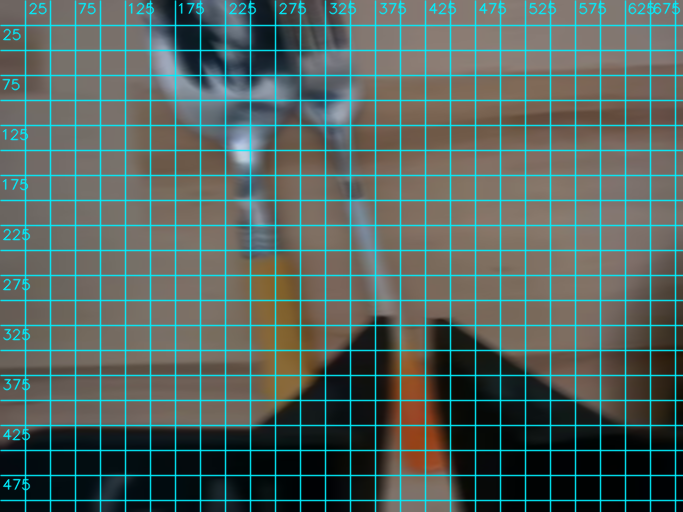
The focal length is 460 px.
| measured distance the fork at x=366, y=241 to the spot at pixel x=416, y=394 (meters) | 0.054 |
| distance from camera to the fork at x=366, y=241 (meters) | 0.146 |
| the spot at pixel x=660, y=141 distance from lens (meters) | 0.137 |
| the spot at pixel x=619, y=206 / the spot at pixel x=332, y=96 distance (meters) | 0.097 |
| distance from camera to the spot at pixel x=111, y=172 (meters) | 0.149 |
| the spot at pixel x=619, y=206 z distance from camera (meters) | 0.141 |
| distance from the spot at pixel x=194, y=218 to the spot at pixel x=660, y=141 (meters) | 0.149 |
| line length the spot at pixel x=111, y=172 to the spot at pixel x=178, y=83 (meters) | 0.035 |
